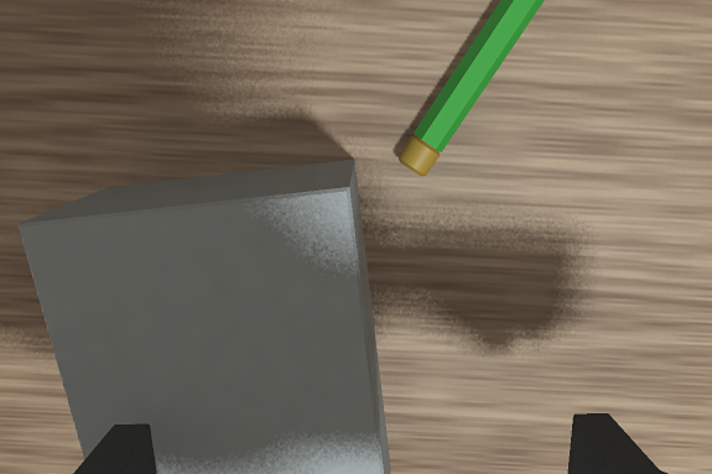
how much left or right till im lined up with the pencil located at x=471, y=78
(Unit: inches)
right 1.3in
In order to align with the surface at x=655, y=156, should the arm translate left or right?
right
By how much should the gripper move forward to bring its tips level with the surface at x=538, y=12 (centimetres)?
6.2cm
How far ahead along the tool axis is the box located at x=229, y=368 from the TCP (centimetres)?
0.6cm
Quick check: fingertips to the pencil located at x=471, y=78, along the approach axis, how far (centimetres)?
5.3cm
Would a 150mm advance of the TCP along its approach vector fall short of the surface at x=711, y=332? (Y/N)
N
